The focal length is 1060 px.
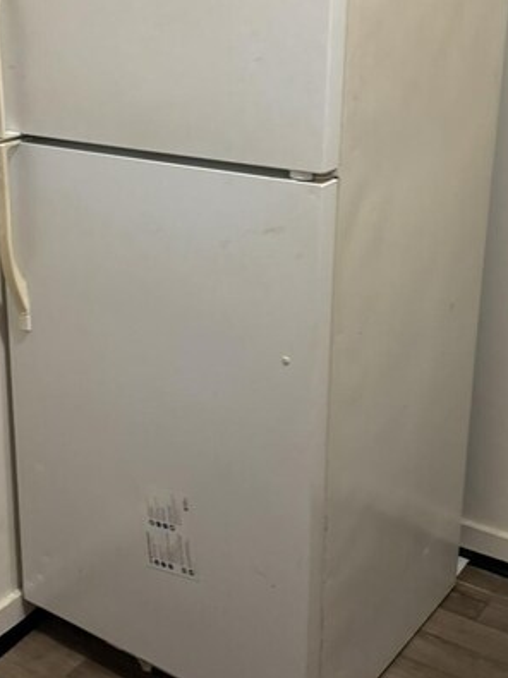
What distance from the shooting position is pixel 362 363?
5.75ft

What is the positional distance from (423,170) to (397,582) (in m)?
0.79

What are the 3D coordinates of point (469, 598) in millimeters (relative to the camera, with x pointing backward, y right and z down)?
(-2351, 454, 550)

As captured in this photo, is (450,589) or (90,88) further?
(450,589)

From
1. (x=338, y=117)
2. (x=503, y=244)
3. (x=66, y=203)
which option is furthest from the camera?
(x=503, y=244)

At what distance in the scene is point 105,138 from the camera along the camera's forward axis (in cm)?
171

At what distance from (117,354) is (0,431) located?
361 mm

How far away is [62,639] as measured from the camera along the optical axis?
7.14ft

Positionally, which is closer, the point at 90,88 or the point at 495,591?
the point at 90,88

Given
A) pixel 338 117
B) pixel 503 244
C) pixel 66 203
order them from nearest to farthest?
pixel 338 117
pixel 66 203
pixel 503 244

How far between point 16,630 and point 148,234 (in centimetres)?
95

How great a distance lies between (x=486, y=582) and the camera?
2.41 m

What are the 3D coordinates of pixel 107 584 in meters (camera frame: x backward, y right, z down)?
(-2.01, -0.28, 0.46)

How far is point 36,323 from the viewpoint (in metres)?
1.92

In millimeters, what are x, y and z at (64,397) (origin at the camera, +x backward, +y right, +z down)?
(-1937, -350, 108)

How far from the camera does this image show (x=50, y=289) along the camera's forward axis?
6.16ft

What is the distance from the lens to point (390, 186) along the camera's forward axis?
1.70m

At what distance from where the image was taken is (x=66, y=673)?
208cm

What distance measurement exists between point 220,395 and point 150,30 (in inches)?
23.3

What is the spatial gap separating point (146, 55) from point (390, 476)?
2.83 ft

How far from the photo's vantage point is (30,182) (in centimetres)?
183

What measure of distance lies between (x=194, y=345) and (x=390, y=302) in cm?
34

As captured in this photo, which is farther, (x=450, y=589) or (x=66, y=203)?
(x=450, y=589)
